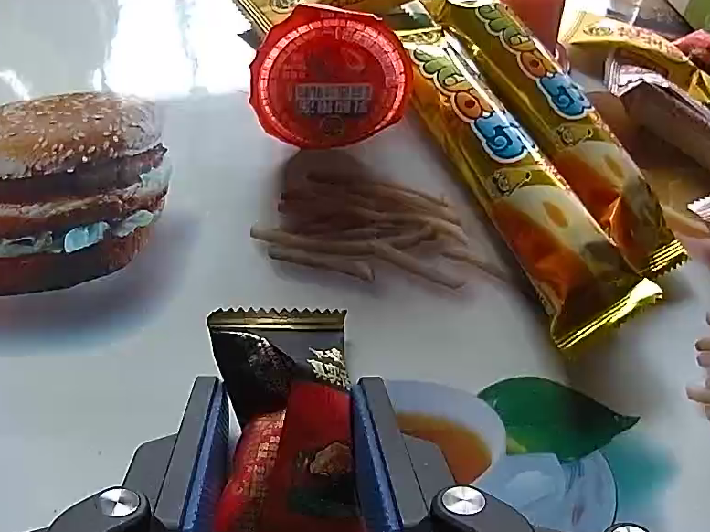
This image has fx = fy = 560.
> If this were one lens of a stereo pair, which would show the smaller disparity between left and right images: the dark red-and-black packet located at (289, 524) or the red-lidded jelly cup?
the red-lidded jelly cup
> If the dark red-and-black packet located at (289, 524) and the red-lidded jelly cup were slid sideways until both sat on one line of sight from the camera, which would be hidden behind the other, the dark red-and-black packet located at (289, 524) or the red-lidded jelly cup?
the red-lidded jelly cup
